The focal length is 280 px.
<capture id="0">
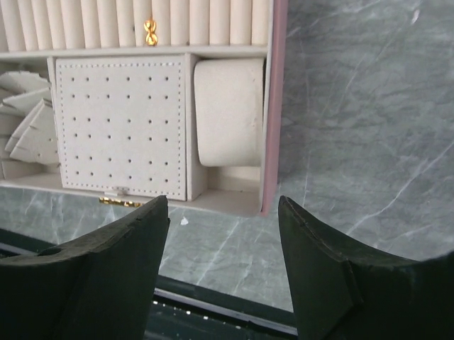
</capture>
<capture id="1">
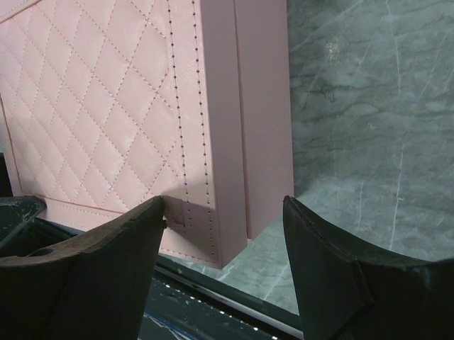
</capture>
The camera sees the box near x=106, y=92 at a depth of 15.5 cm.
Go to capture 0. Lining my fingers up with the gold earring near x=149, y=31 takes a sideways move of 5.1 cm left.
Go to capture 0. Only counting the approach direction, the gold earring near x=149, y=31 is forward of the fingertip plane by 10.6 cm.
